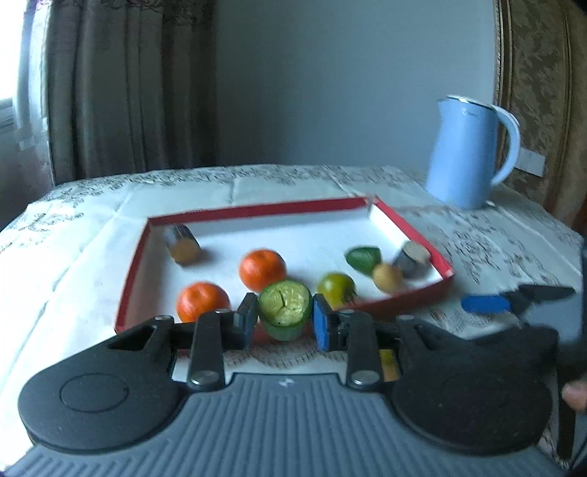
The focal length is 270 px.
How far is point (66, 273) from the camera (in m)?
0.250
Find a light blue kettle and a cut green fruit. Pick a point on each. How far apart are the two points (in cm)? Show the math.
Light blue kettle: pixel (461, 174), depth ≈ 46.6 cm
Cut green fruit: pixel (286, 302), depth ≈ 13.7 cm
Gap in the image plane ≈ 39.0 cm
Depth gap = 46.6 - 13.7 = 32.9 cm
Total distance = √(gap in the image plane² + depth gap²) = √(39.0² + 32.9²) = 51.0 cm
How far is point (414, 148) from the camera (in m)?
1.031
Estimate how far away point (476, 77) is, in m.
0.727
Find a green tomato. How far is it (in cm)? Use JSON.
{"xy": [337, 287], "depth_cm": 22.9}
